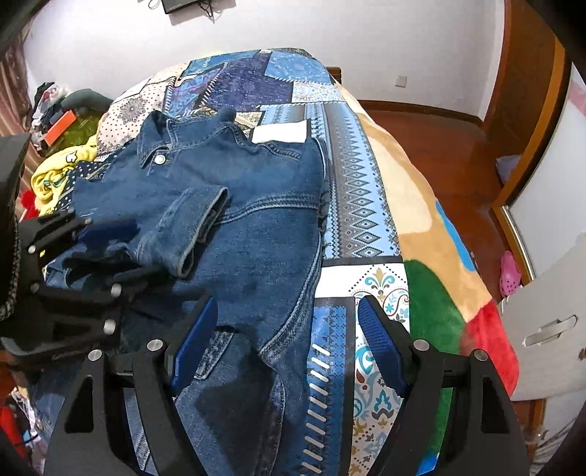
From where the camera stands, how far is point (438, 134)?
1.183 metres

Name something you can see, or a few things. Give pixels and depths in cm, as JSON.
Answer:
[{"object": "denim jacket", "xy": [233, 205], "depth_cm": 20.6}, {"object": "bed", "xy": [366, 205], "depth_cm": 22.0}]

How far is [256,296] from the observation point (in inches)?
6.72

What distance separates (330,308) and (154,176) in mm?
299

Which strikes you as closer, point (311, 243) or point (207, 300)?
point (207, 300)

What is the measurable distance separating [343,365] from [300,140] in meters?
0.294

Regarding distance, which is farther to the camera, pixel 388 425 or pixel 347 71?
pixel 347 71

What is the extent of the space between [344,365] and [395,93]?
181.3cm

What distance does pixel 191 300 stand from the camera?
0.173 meters

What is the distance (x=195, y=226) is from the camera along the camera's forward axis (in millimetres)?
174

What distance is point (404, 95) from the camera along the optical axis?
4.135ft

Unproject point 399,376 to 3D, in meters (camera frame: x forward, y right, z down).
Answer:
(0.061, 0.040, 0.046)

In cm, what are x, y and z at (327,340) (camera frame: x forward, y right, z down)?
(16.1, 3.3, 7.5)

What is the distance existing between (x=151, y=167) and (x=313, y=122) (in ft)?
0.909

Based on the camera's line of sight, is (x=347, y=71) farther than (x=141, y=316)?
Yes

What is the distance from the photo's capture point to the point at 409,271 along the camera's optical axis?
0.583 ft

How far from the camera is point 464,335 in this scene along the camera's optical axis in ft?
0.462

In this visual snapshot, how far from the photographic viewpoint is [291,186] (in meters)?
0.200
